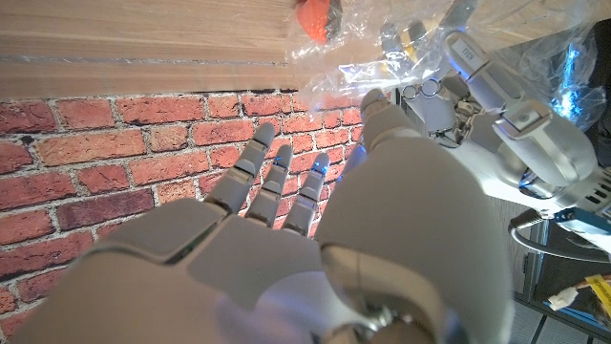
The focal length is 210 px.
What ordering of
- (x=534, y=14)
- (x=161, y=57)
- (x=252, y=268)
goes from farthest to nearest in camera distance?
(x=534, y=14) > (x=161, y=57) > (x=252, y=268)

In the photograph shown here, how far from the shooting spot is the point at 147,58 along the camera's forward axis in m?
0.317

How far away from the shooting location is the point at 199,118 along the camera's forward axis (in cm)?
60.4

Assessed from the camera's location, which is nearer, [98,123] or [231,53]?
[231,53]

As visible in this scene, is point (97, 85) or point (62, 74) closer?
point (62, 74)

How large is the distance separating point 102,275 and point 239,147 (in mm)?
662

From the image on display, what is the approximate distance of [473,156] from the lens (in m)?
0.178

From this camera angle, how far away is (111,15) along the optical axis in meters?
0.203

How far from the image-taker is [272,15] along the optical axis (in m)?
0.245

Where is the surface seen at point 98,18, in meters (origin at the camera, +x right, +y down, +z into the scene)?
(-0.204, -0.144, 0.205)

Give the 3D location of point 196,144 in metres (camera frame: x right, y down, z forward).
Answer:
(-0.325, -0.092, 0.610)

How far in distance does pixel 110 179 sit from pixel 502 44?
1042mm

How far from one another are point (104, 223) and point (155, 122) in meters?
0.260

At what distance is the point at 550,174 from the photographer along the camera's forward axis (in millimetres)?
146

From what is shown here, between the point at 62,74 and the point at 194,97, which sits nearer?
the point at 62,74

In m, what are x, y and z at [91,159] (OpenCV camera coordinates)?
(-0.511, -0.044, 0.497)

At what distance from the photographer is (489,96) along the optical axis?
0.144 m

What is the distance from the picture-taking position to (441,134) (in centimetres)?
19.3

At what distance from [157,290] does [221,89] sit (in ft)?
2.100

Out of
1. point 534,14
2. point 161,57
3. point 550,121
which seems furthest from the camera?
point 534,14

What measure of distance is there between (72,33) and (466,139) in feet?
1.324

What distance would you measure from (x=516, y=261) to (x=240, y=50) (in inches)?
88.96

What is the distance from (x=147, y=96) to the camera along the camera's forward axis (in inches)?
21.08
